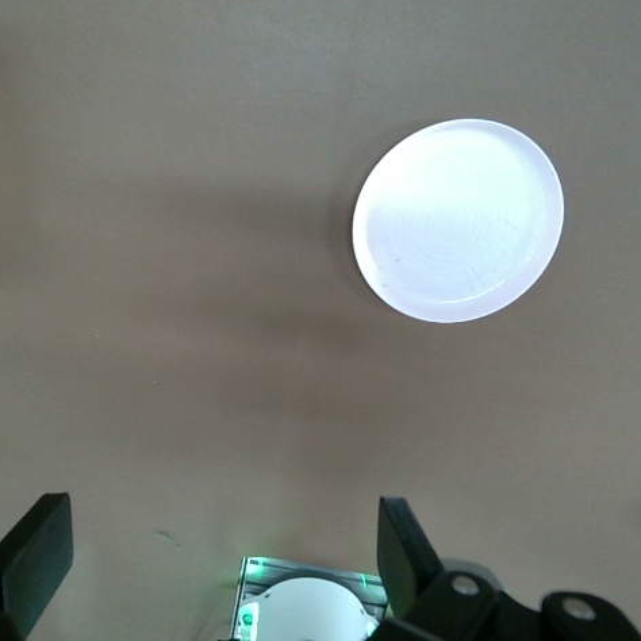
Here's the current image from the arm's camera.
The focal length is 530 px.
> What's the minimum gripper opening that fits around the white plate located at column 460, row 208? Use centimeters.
18.5 cm.
